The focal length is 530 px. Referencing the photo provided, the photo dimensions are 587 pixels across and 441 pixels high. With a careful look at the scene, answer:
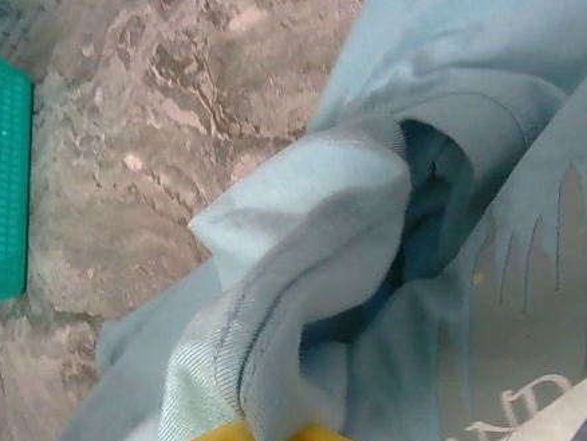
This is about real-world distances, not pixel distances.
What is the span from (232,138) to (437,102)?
191 mm

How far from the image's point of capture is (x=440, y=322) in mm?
143

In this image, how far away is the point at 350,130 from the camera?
6.31 inches

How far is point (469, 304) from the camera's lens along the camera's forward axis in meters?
0.141

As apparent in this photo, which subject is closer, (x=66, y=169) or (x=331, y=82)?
(x=331, y=82)

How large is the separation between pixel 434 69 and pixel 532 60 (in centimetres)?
3.0

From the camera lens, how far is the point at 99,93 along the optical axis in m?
0.497

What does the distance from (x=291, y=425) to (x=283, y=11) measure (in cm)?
28.5

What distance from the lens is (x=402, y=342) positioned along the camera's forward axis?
0.144m

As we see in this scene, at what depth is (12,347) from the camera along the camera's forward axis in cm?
58.5

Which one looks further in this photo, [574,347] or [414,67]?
[414,67]

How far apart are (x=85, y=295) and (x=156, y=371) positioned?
0.162 metres

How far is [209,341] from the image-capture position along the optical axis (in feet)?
0.276

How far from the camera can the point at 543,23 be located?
169 millimetres

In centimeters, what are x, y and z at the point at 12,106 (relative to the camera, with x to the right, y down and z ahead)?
(-33.4, -13.6, 60.4)

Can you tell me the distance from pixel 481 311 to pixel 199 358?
0.277 ft

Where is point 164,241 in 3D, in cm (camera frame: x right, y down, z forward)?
(-9.6, 1.6, 38.1)

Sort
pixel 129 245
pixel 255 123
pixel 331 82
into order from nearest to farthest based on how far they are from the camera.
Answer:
pixel 331 82 < pixel 255 123 < pixel 129 245

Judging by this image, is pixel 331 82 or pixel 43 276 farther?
pixel 43 276

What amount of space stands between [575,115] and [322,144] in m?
0.065

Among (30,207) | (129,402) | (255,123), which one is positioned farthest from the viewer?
(30,207)

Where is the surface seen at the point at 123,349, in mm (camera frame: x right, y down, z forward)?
(-127, 96, 379)

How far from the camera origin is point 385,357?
5.58 inches
